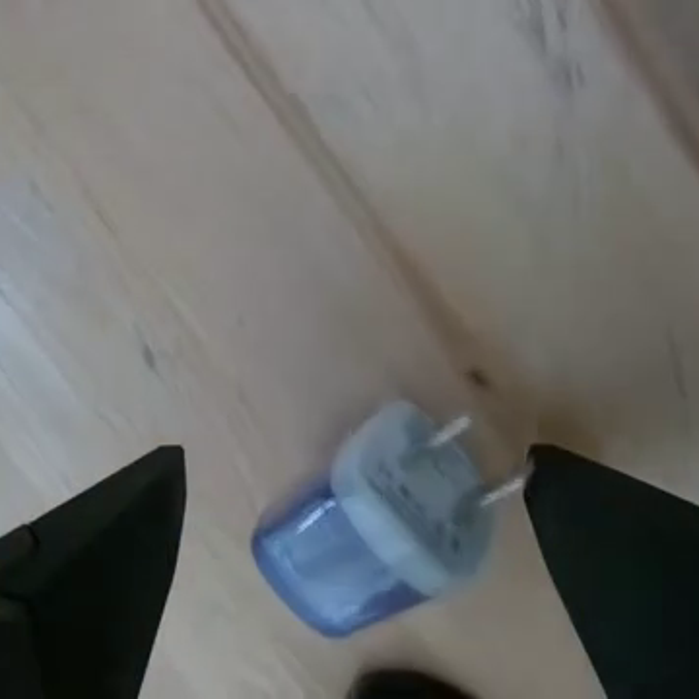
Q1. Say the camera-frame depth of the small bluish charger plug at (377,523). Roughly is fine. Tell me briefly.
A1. Roughly 9 cm from the viewpoint.

